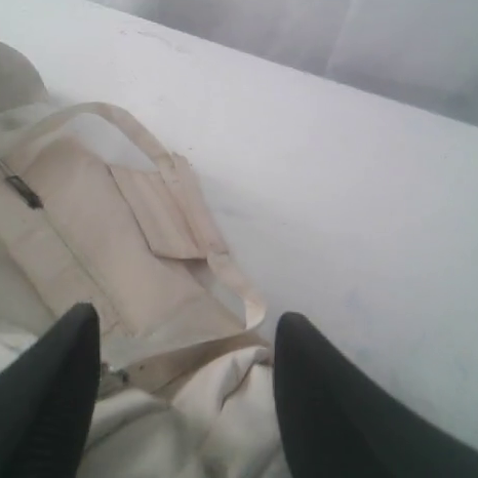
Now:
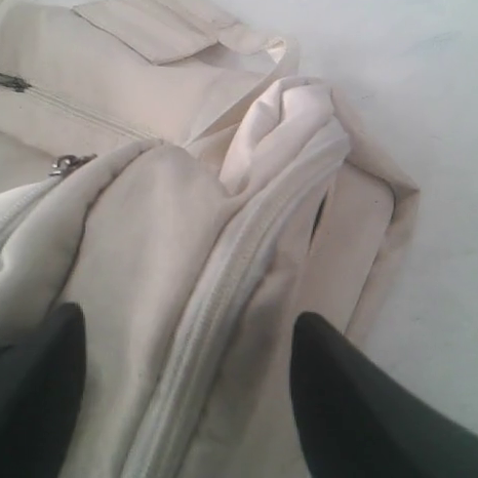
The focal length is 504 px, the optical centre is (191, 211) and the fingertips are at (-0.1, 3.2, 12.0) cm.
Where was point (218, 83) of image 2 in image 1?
[194, 302]
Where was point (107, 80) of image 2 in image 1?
[108, 244]
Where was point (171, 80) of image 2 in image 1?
[159, 276]
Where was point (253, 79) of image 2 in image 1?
[226, 320]
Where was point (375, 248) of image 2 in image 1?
out of view
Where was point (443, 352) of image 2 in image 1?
out of view
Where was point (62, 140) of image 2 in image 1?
[44, 269]
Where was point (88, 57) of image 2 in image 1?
[103, 216]
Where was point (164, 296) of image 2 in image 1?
out of view
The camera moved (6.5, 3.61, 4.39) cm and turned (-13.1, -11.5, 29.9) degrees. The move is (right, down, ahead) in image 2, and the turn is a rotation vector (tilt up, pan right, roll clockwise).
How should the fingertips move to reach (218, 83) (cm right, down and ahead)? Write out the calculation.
In image 1: (194, 302)
Lens distortion: small
Without the rotation = (194, 302) rotated by (13.1, 11.5, -29.9) degrees = (308, 151)
Shift in x = 308 - 218 = 90 px
Pixels from centre = 308 - 191 = 117 px
Depth = (focal length × move right - pixels from centre × move ahead) / shift = (504 × 6.5 - 117 × 4.39) / 90 = (3276 - 513.63) / 90 = 2762.37 / 90 = 30.7 cm
Right of the camera = (x - centre x) × depth / focal length = (218 - 191) × 30.7 / 504 = 1.6 cm
Down from the camera = (y - centre y) × depth / focal length = (83 - 211) × 30.7 / 504 = -7.8 cm
From the fingertips = (right, down, depth) - fingertips = (1.6, -7.8, 30.7) - (-0.1, 3.2, 12.0) = (1.7, -11.0, 18.7) cm
Between the fingers? no
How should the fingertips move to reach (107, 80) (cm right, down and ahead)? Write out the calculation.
In image 1: (108, 244)
Lens distortion: small
Without the rotation = (108, 244) rotated by (13.1, 11.5, -29.9) degrees = (203, 144)
Shift in x = 203 - 107 = 96 px
Pixels from centre = 203 - 191 = 12 px
Depth = (focal length × move right - pixels from centre × move ahead) / shift = (504 × 6.5 - 12 × 4.39) / 96 = (3276 - 52.68) / 96 = 3223.32 / 96 = 33.6 cm
Right of the camera = (x - centre x) × depth / focal length = (107 - 191) × 33.6 / 504 = -5.6 cm
Down from the camera = (y - centre y) × depth / focal length = (80 - 211) × 33.6 / 504 = -8.7 cm
From the fingertips = (right, down, depth) - fingertips = (-5.6, -8.7, 33.6) - (-0.1, 3.2, 12.0) = (-5.5, -11.9, 21.6) cm
Between the fingers? no
